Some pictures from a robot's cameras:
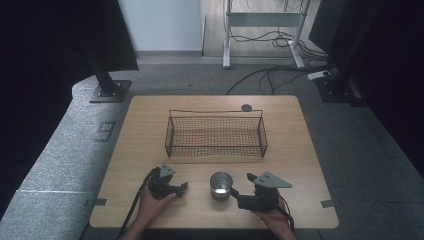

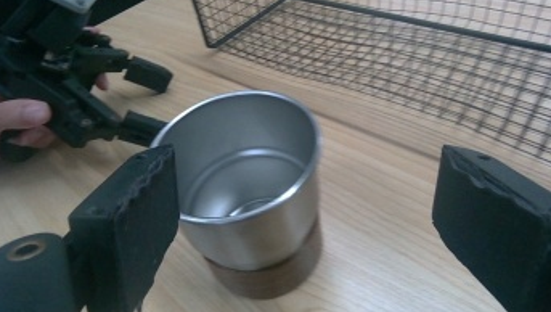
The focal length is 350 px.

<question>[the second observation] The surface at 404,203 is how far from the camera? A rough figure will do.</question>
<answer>0.21 metres</answer>
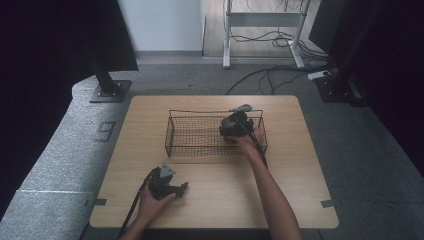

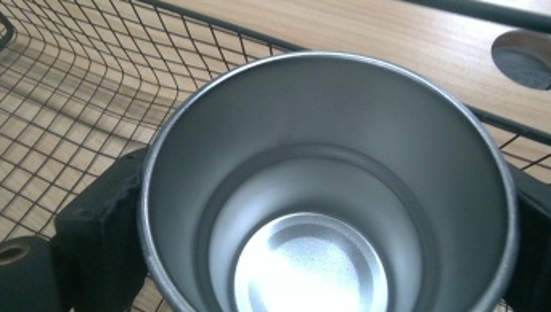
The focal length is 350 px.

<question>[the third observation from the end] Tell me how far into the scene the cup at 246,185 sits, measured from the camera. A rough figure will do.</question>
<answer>0.21 metres</answer>
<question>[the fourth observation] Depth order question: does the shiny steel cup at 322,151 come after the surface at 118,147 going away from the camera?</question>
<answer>No</answer>
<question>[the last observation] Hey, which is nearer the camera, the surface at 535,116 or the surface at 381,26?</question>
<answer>The surface at 535,116</answer>
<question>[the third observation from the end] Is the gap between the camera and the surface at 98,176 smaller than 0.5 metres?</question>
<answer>Yes</answer>
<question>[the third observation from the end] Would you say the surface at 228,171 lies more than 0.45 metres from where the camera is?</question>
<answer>No</answer>
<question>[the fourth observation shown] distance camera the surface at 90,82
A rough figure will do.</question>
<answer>0.22 metres</answer>
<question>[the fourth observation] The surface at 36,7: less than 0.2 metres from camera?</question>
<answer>No</answer>
